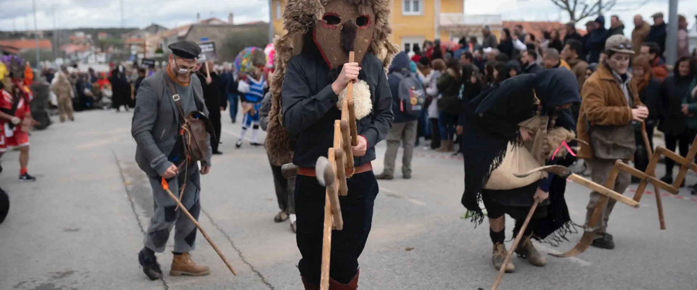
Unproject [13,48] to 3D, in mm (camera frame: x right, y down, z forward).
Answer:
(-7033, -2042, 13586)

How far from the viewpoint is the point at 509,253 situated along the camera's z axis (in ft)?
13.7

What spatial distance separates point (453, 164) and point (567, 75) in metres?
6.18

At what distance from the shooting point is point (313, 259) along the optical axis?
11.1 ft

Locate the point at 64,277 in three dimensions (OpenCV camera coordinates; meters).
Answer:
(-2.22, 1.04, 5.05)

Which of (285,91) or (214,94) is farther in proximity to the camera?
(214,94)

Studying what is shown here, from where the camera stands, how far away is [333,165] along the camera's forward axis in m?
2.47

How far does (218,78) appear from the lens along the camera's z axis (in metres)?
12.4

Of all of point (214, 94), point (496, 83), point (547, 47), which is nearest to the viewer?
point (496, 83)

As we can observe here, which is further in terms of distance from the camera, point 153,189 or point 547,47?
point 547,47

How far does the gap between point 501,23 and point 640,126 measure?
4122 centimetres

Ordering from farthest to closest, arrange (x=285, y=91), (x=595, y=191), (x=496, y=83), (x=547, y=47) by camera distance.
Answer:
(x=547, y=47) → (x=496, y=83) → (x=595, y=191) → (x=285, y=91)

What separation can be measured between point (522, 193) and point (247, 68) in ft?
26.5

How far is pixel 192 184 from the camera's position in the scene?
4.91 metres

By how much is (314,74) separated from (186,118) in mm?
1769

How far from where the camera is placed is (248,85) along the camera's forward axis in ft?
39.7

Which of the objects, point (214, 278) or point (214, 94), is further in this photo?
point (214, 94)

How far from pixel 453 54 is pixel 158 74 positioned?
39.6 ft

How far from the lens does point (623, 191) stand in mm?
5766

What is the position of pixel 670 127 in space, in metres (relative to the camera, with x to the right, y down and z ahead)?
(4.39, -0.24, 8.82)

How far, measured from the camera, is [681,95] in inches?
341

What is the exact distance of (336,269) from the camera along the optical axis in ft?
10.9

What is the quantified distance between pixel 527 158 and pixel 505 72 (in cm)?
277
